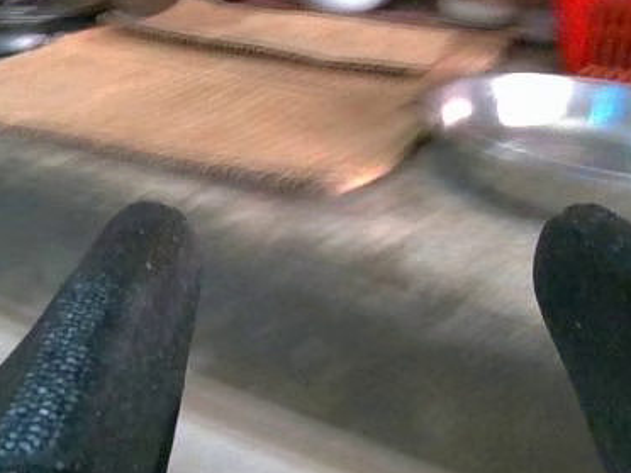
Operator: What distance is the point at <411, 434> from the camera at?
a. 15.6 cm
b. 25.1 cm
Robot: b
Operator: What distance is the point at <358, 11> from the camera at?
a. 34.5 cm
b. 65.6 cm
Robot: b
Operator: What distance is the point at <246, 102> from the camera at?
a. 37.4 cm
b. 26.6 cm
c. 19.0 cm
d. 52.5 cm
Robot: a
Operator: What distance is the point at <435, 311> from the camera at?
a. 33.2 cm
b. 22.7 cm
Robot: b
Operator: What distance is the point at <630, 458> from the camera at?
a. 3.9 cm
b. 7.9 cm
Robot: b
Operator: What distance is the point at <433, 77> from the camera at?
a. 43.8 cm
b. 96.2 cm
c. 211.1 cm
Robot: a
